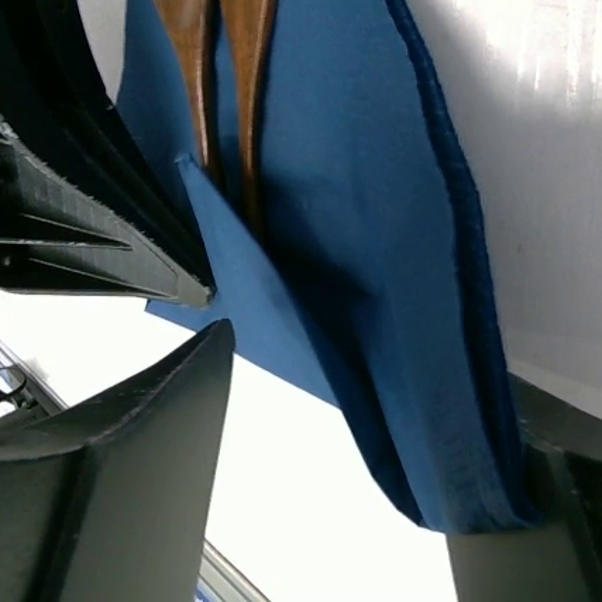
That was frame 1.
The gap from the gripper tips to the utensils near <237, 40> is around 85 millimeters.
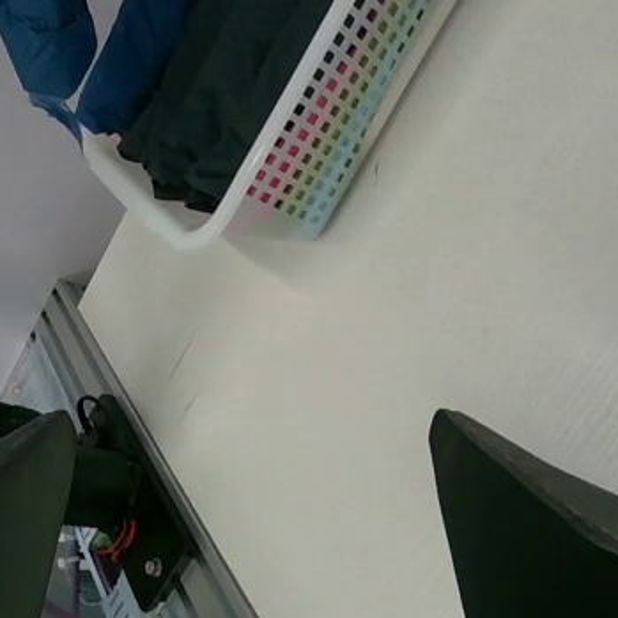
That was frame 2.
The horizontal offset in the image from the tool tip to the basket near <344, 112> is 52 millimeters to the right.
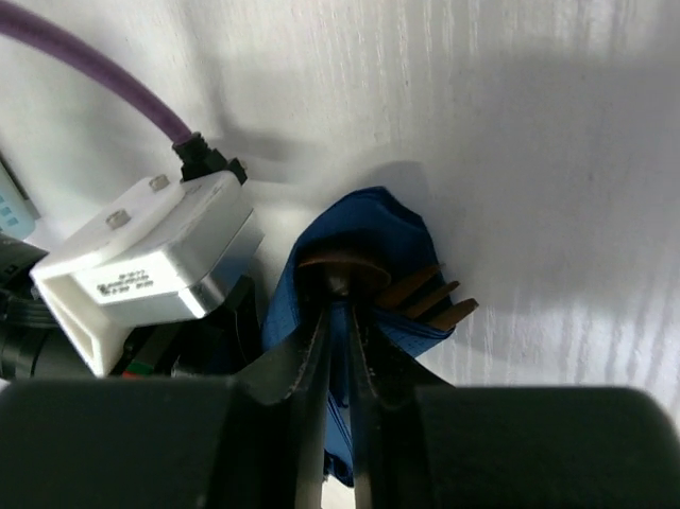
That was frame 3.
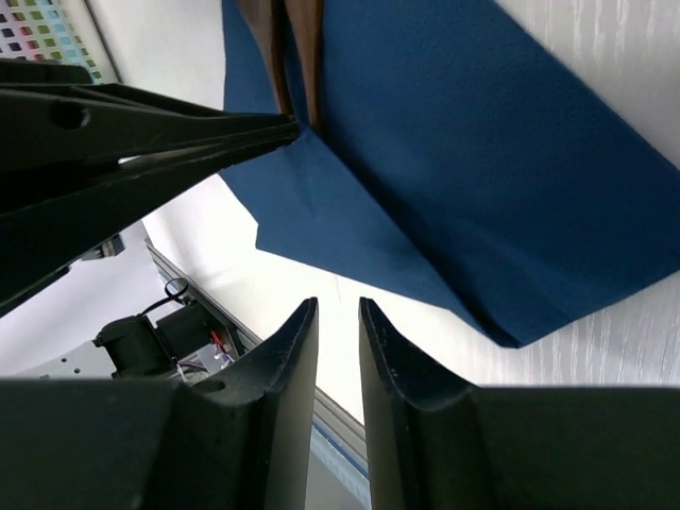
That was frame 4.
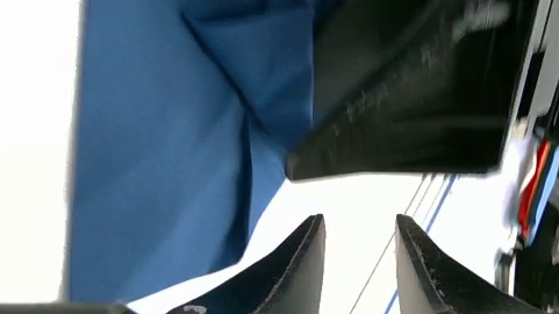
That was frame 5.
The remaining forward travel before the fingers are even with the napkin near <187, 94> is 50 millimeters.
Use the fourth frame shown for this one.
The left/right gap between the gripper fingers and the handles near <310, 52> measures 11 millimeters to the left.
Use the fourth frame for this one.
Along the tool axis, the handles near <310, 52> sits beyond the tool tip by 77 millimeters.
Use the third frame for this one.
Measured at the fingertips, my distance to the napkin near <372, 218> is 42 millimeters.
